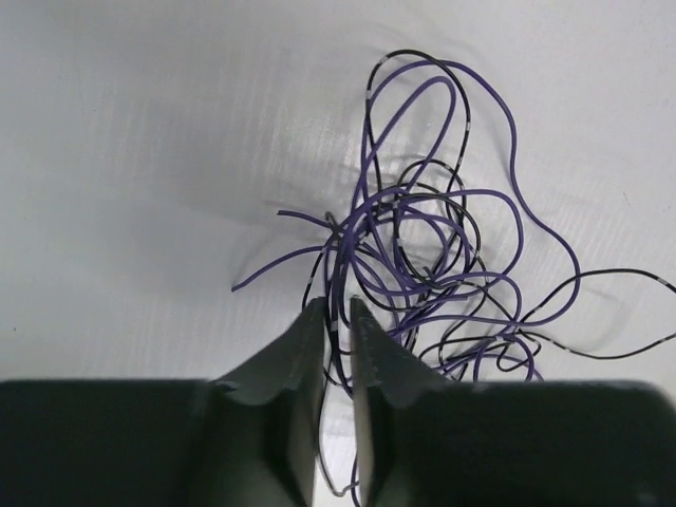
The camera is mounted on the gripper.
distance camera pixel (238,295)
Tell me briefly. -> It's roughly 17.4 cm from the lens.
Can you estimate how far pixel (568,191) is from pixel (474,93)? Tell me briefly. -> ~6.3 cm
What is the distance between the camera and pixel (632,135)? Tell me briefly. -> Roughly 17.4 cm.
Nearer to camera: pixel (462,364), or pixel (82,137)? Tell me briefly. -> Pixel (82,137), it seems.
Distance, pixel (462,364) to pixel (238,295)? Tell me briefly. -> 11.2 cm
